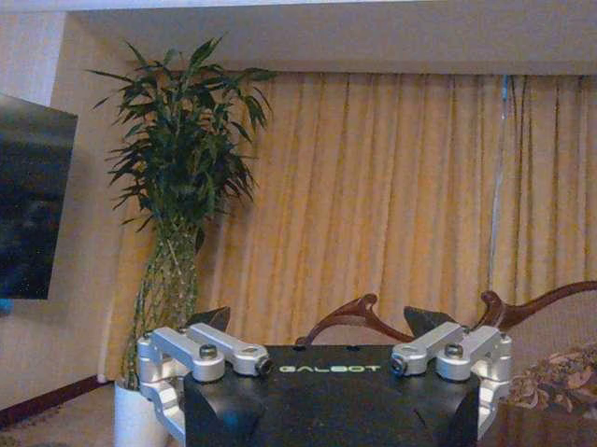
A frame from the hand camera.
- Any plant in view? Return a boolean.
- True
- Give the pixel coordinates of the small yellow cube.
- I can't answer that: there isn't a small yellow cube in the photo.
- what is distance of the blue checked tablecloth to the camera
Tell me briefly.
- This photo doesn't show any blue checked tablecloth.
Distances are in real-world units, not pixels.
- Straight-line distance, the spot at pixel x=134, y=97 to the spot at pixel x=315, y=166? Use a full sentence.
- The estimated distance from the spot at pixel x=315, y=166 to the spot at pixel x=134, y=97 is 3.8 ft.
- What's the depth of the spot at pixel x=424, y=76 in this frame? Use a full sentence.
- The camera depth at the spot at pixel x=424, y=76 is 8.0 ft.
